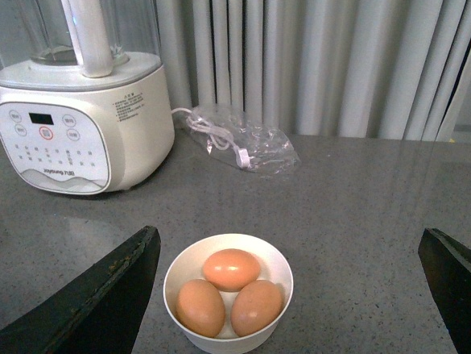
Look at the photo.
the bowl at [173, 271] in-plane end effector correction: 9 cm left, 17 cm down.
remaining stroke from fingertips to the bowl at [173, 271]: 14 cm.
